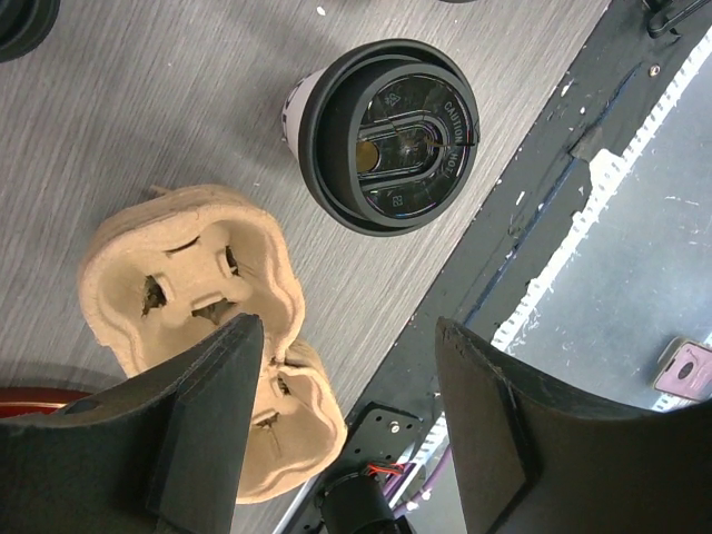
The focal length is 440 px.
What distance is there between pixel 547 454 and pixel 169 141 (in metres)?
0.267

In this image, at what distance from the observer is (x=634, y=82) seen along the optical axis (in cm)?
37.4

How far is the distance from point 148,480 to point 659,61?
476 mm

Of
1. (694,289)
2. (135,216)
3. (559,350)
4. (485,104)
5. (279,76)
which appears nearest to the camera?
(135,216)

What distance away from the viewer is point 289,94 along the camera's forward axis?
278mm

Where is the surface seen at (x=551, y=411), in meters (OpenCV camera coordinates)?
(0.030, 0.022, 0.067)

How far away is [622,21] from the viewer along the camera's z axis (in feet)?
1.143

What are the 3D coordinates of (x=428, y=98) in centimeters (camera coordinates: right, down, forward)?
(3.1, -7.3, 18.5)

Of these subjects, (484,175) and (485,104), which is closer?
(485,104)

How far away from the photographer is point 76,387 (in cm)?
30.4

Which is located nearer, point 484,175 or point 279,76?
point 279,76

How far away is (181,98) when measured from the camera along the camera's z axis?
258mm

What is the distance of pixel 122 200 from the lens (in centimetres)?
26.8

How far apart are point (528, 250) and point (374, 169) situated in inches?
10.43

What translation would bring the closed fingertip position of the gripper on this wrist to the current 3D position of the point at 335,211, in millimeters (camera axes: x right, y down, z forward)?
(-6, -44, 50)

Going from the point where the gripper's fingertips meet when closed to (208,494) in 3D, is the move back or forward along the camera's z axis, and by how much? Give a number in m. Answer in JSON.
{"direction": "back", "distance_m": 0.054}

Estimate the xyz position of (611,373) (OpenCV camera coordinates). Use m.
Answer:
(0.318, 0.130, 0.542)

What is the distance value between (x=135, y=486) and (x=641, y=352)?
626mm

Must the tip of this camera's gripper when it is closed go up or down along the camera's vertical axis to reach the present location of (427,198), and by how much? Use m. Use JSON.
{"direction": "up", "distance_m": 0.051}

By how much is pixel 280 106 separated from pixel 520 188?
0.217m

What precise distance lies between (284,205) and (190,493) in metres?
0.240

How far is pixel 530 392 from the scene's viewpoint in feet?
0.267

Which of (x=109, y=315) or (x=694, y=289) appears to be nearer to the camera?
(x=109, y=315)

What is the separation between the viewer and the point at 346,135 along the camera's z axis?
0.173 m

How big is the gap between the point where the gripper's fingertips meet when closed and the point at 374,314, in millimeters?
227

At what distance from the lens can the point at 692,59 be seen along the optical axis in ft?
1.271

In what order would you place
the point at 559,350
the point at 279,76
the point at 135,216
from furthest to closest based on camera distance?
the point at 559,350 → the point at 279,76 → the point at 135,216
